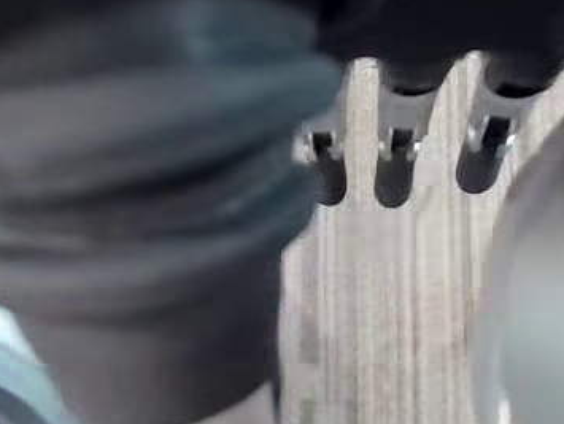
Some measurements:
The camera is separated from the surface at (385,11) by 6.3 centimeters.
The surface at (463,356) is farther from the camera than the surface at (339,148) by 39.1 centimeters.
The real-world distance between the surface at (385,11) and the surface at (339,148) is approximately 9.0 centimeters.
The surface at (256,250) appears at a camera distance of 5.4 centimeters.
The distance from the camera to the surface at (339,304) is 64.5 centimeters.
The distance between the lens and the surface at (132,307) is 4.9 centimeters.
